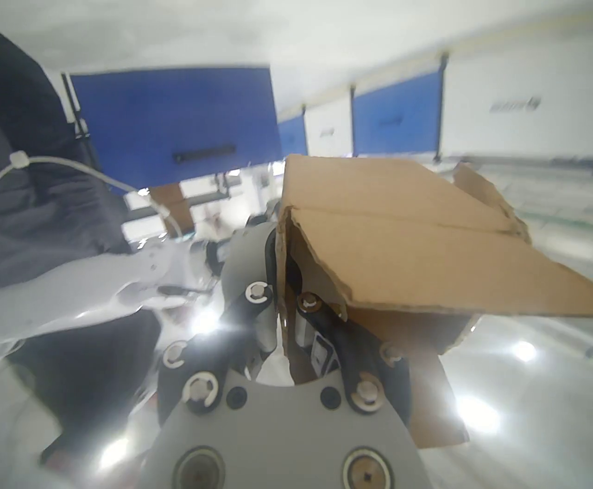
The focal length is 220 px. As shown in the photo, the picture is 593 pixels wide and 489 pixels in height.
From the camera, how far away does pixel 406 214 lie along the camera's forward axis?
105 mm

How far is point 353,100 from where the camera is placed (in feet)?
11.488

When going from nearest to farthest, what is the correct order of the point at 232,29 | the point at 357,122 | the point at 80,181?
the point at 232,29 < the point at 80,181 < the point at 357,122

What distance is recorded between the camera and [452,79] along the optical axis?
2.310 metres

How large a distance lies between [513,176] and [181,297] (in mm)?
5316

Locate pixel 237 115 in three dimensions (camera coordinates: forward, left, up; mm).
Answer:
(510, 117, 302)

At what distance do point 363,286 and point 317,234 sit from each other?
27 millimetres

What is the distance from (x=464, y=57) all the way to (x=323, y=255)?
3428 mm

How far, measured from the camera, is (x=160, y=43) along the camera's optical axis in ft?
0.871

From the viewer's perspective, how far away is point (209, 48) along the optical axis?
307 mm

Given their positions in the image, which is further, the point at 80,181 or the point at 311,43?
the point at 80,181

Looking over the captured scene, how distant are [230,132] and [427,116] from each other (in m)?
3.125

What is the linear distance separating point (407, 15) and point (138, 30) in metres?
0.342

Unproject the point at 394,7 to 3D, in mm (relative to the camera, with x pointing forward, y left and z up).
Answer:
(251, -132, 296)

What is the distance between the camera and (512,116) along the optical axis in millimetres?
1966

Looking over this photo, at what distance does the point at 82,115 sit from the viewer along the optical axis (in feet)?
1.223

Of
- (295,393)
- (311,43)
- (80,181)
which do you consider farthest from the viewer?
(80,181)

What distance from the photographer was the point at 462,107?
7.604 feet

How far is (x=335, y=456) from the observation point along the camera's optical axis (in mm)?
49

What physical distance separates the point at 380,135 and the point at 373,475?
389.0 centimetres

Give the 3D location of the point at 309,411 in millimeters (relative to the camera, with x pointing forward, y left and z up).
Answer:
(57, -6, -44)

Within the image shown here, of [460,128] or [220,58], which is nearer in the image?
[220,58]

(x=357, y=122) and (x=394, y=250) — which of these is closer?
(x=394, y=250)
